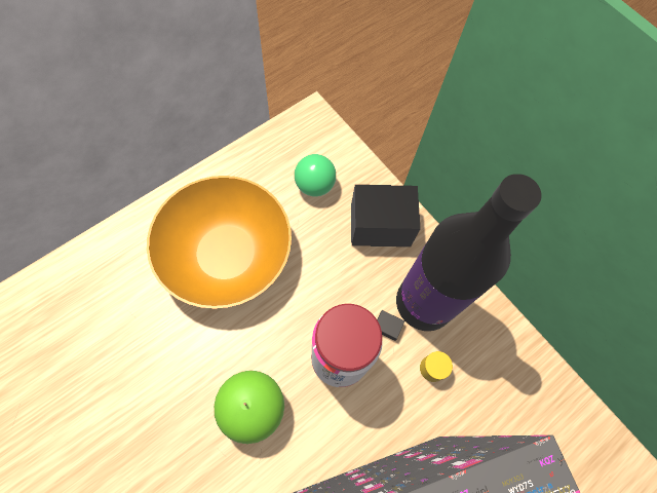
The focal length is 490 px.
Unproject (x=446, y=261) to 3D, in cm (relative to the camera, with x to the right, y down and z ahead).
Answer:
(10.5, 1.3, 43.6)

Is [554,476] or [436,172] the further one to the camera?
[436,172]

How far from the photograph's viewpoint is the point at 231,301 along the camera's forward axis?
0.582m

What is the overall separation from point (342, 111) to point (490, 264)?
142.9 cm

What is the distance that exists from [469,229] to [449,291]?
7.8 cm

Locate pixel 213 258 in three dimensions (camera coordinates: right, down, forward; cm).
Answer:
(-15.0, 1.5, 63.4)

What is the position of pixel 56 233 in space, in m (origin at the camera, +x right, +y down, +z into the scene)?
(-0.492, -0.023, 0.886)

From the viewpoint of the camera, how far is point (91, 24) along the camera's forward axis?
61.6cm

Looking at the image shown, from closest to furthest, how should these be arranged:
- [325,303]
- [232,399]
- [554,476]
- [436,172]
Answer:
[554,476] → [232,399] → [325,303] → [436,172]

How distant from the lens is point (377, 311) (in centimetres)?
62.1

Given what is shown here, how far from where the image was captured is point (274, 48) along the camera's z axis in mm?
1846

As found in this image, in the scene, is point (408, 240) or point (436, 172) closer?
point (408, 240)

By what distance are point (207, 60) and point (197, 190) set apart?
0.283 meters

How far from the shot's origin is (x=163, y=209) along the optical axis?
1.996 feet

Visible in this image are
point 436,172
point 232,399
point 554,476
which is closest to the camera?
point 554,476

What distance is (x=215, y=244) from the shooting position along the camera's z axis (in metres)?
0.641

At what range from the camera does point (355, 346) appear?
0.464m

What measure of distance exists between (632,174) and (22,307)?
923 millimetres

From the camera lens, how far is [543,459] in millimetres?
300

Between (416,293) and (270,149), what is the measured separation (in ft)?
1.025

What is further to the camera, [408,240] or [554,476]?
[408,240]

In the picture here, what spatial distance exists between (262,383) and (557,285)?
87.6cm

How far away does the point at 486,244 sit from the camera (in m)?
0.402
